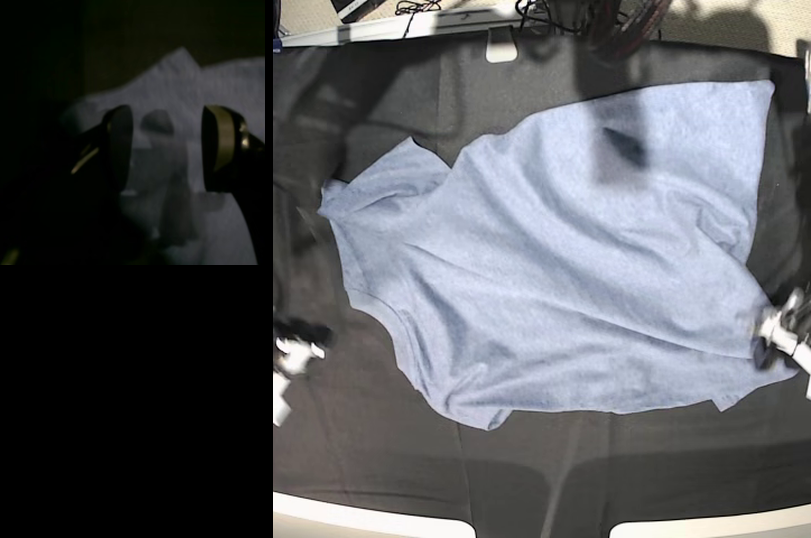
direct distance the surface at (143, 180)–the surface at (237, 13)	21 cm.
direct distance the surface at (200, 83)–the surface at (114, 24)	11 cm.
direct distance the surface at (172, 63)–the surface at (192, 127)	7 cm.
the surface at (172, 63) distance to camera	19 cm.
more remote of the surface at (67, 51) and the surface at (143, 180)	The surface at (67, 51).
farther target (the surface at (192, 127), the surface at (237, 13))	The surface at (237, 13).
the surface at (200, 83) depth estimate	18 cm.
